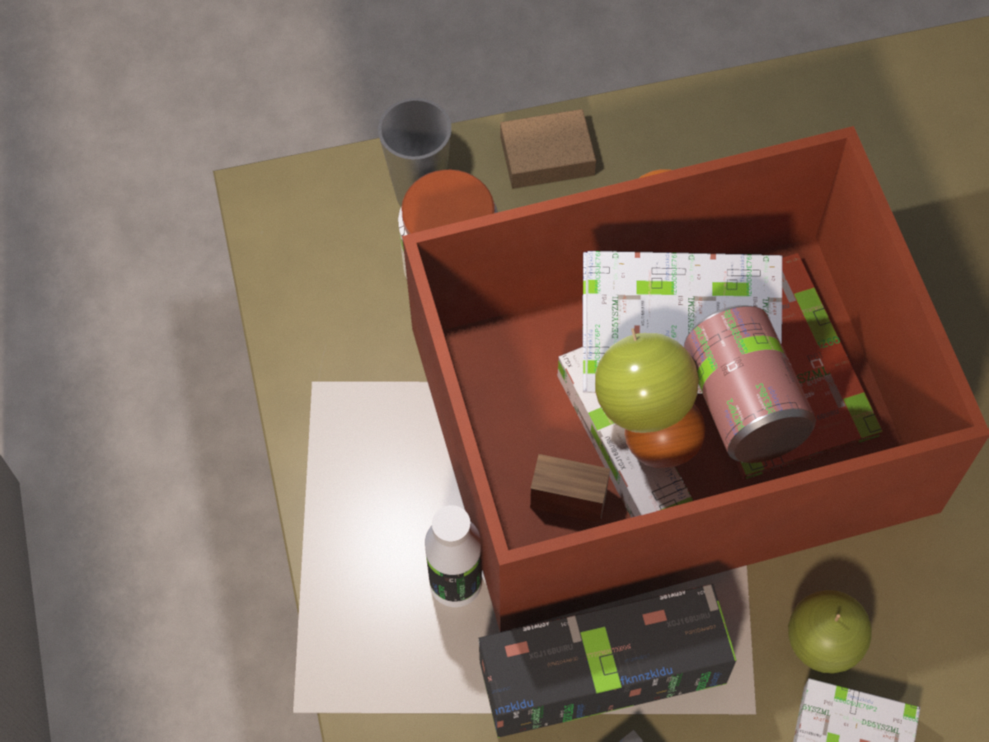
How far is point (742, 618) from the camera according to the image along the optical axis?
1448mm

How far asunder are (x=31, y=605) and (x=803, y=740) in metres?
1.09

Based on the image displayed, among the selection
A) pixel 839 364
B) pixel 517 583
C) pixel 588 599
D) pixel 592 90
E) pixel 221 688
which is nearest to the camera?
pixel 517 583

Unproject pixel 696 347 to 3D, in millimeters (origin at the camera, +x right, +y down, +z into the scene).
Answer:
(163, -19, 1376)

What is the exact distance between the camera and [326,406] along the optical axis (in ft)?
5.04

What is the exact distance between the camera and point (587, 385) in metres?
1.41

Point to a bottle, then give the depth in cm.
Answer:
[453,557], 135.6 cm

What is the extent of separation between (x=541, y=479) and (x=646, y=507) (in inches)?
3.62

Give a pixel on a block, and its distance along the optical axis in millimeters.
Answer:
[569,488], 1448 millimeters

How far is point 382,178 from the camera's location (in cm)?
164.4

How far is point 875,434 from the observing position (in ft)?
4.98

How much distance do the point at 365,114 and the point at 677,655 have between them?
1263mm

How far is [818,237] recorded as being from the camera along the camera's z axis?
1.60m

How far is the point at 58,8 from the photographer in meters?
2.51

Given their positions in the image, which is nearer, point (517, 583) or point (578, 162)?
point (517, 583)

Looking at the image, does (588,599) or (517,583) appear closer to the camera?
(517,583)

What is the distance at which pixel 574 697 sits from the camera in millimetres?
1347

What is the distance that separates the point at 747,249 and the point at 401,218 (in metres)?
0.33

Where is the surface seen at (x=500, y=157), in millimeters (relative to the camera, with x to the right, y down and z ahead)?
(6, -207, 1653)
